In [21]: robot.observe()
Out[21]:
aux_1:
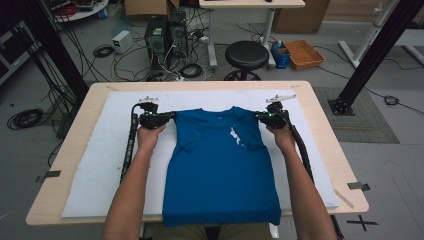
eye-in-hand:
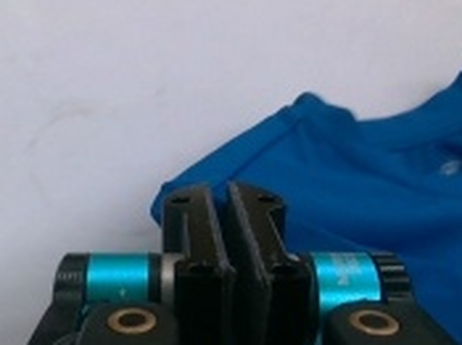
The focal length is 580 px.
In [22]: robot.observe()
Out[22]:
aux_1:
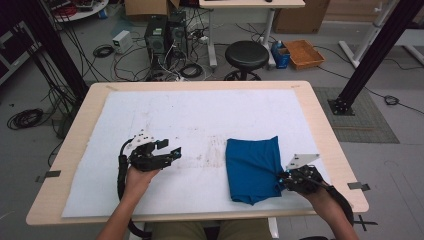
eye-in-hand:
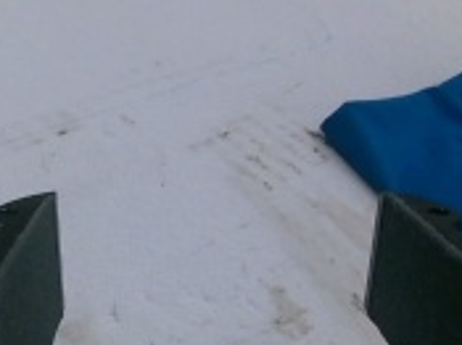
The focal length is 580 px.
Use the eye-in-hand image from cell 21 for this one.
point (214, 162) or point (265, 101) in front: point (214, 162)
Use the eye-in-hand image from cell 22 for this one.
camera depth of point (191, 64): 12.6 inches
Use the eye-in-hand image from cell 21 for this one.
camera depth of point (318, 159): 8.3 inches
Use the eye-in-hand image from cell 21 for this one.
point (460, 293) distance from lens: 7.7 inches
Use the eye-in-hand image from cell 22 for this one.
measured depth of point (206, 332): 7.4 inches
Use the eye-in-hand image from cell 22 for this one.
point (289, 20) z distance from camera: 15.9 inches
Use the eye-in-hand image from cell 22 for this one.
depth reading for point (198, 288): 7.9 inches
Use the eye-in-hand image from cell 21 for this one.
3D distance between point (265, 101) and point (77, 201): 3.9 inches
